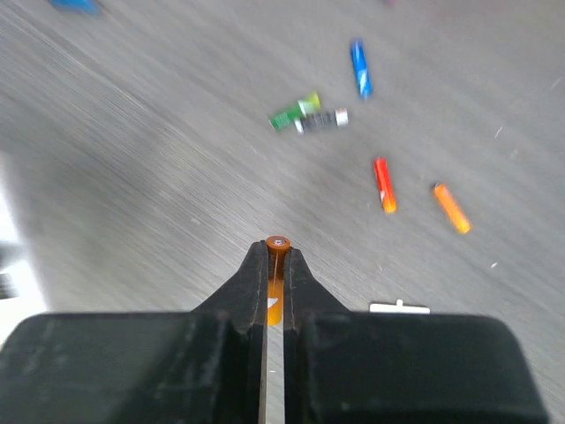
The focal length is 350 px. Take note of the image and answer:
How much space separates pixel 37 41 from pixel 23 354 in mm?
369

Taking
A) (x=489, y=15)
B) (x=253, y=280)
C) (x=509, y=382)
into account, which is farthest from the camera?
(x=489, y=15)

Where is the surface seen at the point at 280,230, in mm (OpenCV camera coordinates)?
(-3, 15, 291)

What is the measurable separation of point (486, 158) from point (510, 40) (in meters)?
0.096

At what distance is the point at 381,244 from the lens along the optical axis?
28.6 centimetres

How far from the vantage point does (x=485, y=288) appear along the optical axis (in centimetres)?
28.1

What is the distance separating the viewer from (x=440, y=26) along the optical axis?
0.277 metres

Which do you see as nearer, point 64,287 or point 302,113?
point 302,113

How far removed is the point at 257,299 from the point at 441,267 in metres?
0.240

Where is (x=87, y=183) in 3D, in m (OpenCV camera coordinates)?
(-0.172, -0.025, 0.302)

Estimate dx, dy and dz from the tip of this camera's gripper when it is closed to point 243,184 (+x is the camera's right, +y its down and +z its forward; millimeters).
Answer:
(-32, -41, 143)

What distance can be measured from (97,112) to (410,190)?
276mm

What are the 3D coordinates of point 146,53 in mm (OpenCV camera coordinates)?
(-117, -136, 294)

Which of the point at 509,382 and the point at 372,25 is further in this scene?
the point at 372,25

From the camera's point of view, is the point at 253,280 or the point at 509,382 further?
the point at 253,280

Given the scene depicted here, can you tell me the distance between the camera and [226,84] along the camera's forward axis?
11.43 inches

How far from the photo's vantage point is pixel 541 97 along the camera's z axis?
0.897ft

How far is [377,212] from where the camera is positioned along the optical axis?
285mm

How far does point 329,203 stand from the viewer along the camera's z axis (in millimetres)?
288

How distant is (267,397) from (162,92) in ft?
0.898

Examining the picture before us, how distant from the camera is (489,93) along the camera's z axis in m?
0.276

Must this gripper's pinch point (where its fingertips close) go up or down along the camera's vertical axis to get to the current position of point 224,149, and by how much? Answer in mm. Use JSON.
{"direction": "up", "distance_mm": 70}

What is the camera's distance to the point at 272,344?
0.299 feet

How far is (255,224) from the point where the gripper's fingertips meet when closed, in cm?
14.5

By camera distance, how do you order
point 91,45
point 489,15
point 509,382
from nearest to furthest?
point 509,382
point 489,15
point 91,45

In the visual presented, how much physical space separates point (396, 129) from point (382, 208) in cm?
6.6

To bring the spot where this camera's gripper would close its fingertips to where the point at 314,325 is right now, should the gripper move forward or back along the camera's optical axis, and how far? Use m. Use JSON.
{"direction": "back", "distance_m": 0.116}
